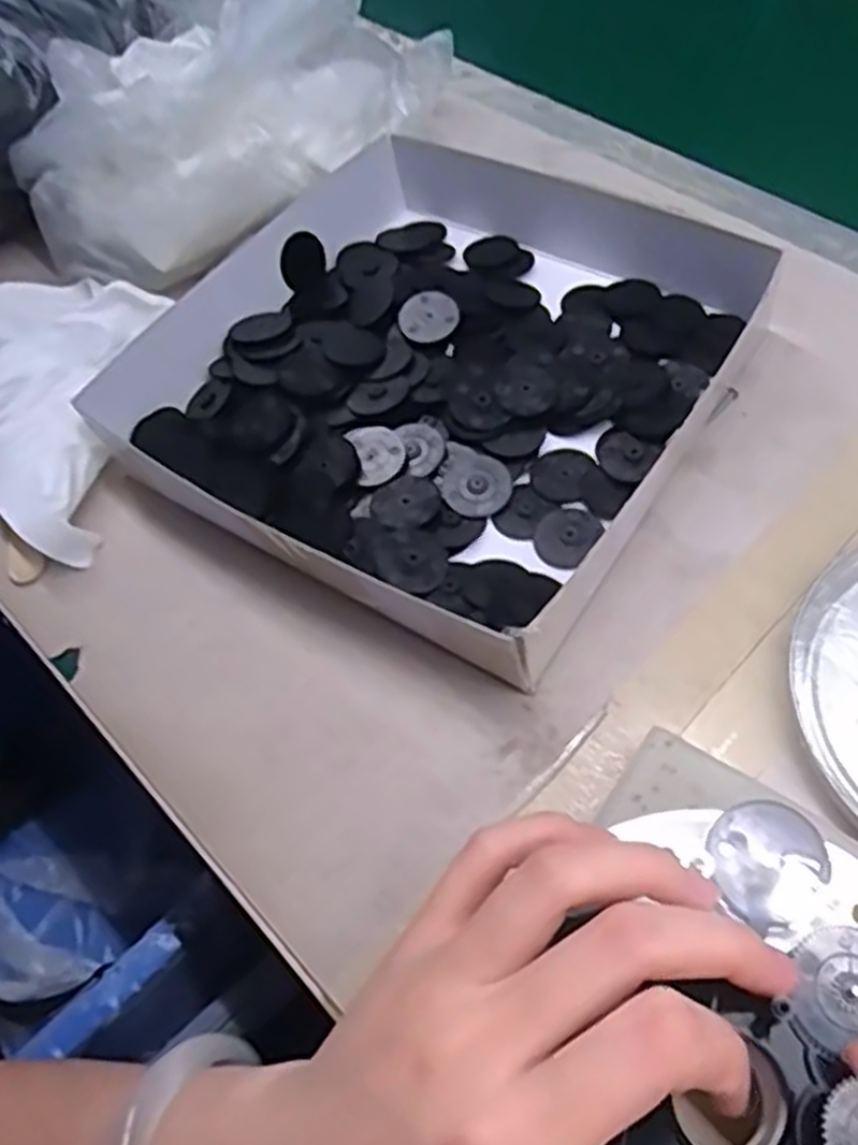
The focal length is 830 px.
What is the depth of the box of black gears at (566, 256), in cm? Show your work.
Edges: (173, 304), (625, 550)
Physical size: about 21.4 cm
Size in the image = sqrt((625 - 173)^2 + (550 - 304)^2) = 515 px
Distance = focal length * physical size / size in the image = 830 * 21.4 / 515 = 34.5 cm
